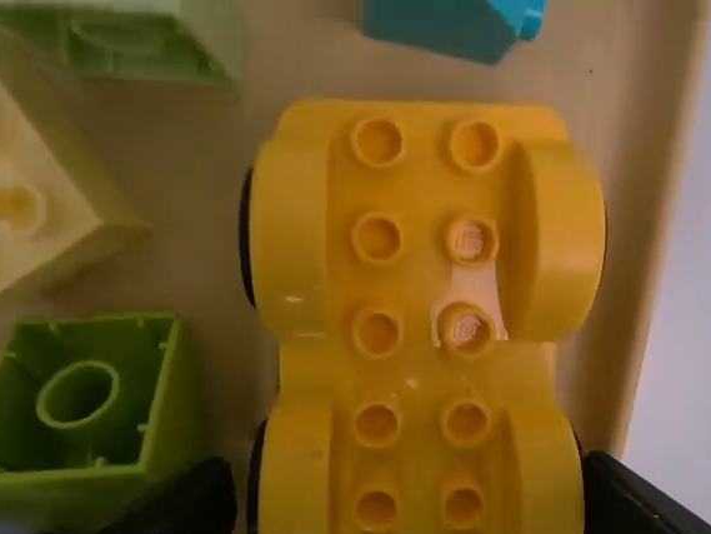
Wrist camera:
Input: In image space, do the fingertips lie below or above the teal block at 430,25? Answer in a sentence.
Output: In the picture, the fingertips are below the teal block at 430,25.
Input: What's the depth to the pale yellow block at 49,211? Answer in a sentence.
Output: The pale yellow block at 49,211 has a depth from the camera of 8.1 centimeters.
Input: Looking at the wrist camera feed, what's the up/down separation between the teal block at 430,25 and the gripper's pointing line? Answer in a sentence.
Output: The up/down move of the end effector in its own frame that lines it up with the teal block at 430,25 is 8.0 centimeters up.
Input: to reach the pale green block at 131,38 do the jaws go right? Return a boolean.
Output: False
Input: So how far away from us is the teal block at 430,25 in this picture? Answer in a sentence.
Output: The teal block at 430,25 is at a depth of 9.5 centimeters.
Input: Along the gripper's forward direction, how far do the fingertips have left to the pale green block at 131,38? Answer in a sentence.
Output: The axial distance from the jaws to the pale green block at 131,38 is 2.2 centimeters.
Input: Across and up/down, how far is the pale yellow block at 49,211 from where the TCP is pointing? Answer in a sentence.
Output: In its own frame, the gripper should go toward the pale yellow block at 49,211 by 6.0 centimeters to the left and 5.1 centimeters up.
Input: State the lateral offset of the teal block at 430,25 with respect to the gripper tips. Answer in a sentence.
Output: For the fingers to line up with the teal block at 430,25, the hand should shift 0.5 centimeters to the right.
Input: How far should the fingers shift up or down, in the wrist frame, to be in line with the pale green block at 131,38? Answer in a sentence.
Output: Measured in the wrist cam image, the pale green block at 131,38's vertical distance from the end effector's aim line is 7.7 centimeters up.
